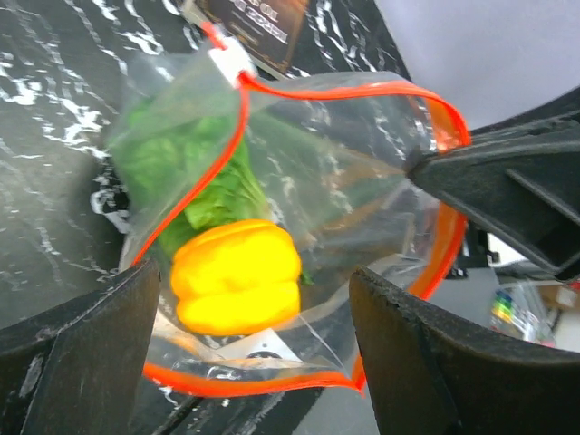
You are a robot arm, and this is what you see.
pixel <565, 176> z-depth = 7 inches
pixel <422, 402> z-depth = 3 inches
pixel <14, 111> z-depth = 12 inches
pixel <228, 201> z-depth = 10 inches
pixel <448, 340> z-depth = 3 inches
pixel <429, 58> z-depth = 26 inches
